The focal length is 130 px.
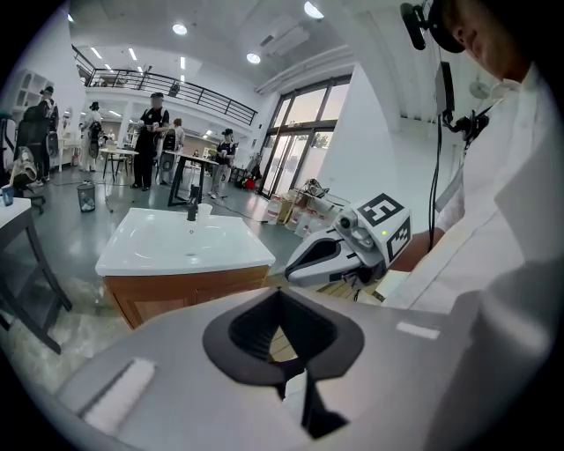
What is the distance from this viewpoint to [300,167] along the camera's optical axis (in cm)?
327.6

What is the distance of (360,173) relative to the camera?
201.8 centimetres

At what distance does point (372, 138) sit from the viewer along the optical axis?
1.828 metres

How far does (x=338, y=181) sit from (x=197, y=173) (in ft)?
11.975

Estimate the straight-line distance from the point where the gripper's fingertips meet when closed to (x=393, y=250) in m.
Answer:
0.149

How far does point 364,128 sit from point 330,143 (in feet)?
2.369

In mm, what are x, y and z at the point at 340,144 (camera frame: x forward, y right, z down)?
(2251, 1179, -1572)

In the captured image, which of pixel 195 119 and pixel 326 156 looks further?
pixel 195 119

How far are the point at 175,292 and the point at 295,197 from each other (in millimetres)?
2394

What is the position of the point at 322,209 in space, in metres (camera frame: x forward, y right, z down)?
(2.275, 0.750, -0.262)

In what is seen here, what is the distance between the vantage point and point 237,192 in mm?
3775

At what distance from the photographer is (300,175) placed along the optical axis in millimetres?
3294

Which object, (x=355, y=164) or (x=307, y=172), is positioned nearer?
(x=355, y=164)

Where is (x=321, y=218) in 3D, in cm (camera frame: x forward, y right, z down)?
(214.2, 67.4, -8.5)

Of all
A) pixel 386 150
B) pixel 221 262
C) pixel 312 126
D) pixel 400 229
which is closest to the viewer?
pixel 400 229

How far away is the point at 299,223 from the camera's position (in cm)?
226.7

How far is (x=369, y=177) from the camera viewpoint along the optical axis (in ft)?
6.304

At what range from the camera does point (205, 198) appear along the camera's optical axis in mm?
2580

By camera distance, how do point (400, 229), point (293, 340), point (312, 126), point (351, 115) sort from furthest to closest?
point (312, 126), point (351, 115), point (400, 229), point (293, 340)

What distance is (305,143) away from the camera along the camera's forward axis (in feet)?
10.582

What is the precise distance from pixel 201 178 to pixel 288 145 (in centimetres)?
283.1

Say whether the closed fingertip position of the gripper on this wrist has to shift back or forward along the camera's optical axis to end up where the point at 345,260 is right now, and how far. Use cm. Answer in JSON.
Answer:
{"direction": "forward", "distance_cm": 6.3}

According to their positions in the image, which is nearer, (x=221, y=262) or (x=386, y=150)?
(x=221, y=262)

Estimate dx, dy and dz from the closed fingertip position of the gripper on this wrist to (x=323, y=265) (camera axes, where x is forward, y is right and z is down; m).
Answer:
(0.067, 0.053, 0.005)

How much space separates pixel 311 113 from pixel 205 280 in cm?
429.2

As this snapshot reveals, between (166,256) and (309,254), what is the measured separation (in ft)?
1.386

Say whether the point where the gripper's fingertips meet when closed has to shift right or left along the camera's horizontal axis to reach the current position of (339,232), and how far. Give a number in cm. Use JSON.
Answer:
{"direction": "right", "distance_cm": 8.9}
